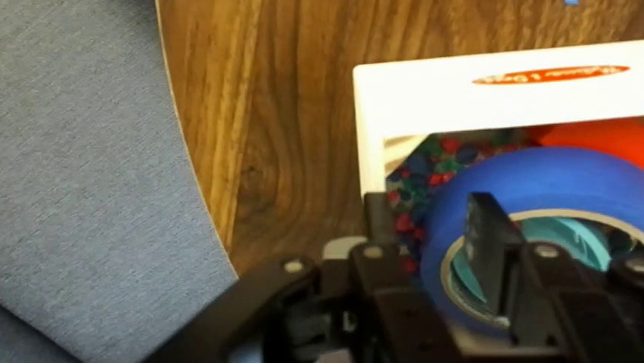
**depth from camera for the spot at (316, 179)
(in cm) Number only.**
23.9

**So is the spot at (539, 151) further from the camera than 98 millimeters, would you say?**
yes

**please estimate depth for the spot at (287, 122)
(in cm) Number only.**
22.6

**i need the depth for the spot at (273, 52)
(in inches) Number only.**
8.3

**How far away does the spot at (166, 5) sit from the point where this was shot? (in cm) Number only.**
20.2

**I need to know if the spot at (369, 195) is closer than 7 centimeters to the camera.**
no

